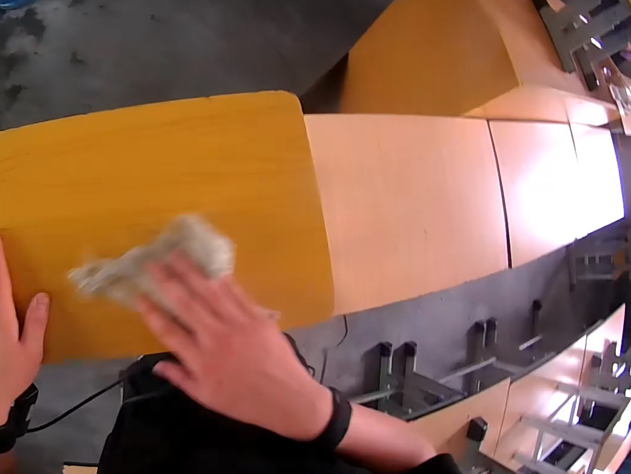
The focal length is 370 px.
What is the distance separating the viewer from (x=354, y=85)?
51.32 inches

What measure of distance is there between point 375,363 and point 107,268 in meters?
1.560

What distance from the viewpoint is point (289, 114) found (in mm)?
361

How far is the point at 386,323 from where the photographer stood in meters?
1.630

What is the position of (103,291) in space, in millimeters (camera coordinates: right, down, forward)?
(-185, 52, 290)

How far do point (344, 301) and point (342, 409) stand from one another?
0.549m

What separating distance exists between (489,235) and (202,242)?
3.170ft

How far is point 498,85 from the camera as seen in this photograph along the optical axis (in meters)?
0.829

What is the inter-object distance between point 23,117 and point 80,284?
1.131 meters

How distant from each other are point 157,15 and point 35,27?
50.6 centimetres

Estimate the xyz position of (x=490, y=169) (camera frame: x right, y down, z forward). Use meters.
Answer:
(0.556, -0.187, 1.050)

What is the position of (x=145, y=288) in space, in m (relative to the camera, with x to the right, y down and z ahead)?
(-0.146, 0.047, 0.300)

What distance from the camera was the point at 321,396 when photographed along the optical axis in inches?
12.01

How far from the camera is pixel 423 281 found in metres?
0.936

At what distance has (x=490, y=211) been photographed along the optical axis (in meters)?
1.044

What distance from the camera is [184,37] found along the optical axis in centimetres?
119.6

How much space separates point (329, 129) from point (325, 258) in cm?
53.0

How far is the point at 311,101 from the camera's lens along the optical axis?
140.5cm
